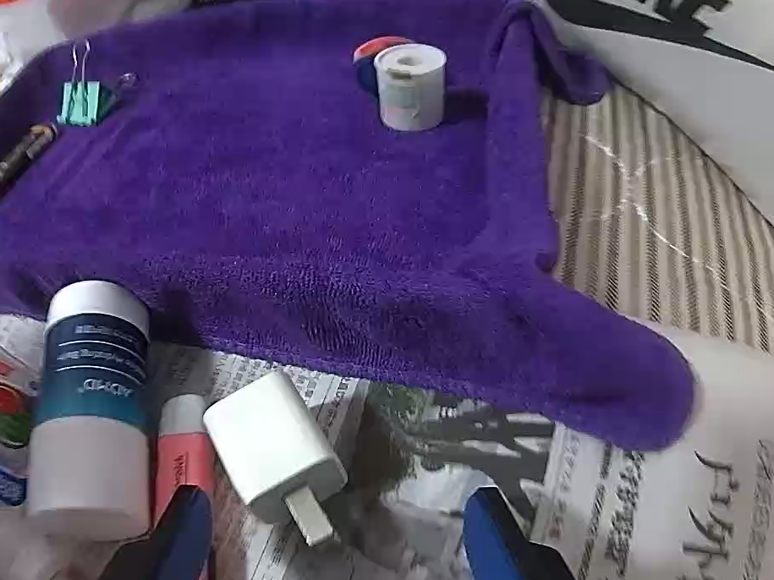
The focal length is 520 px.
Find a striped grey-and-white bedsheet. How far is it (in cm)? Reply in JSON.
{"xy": [663, 240], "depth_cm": 16.9}
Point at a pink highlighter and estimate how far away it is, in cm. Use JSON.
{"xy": [183, 446], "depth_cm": 14.3}
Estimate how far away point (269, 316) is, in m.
0.147
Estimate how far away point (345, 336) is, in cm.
14.4
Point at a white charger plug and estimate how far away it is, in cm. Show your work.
Pixel: (282, 466)
Edge pixels: (237, 392), (327, 539)
Size in the image = √((327 - 237)² + (539 - 392)²) = 172 px
Physical size ≈ 4.3 cm
Distance from the camera = focal length · physical size / size in the image = 520 · 4.3 / 172 = 13.0 cm
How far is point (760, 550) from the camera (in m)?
0.104
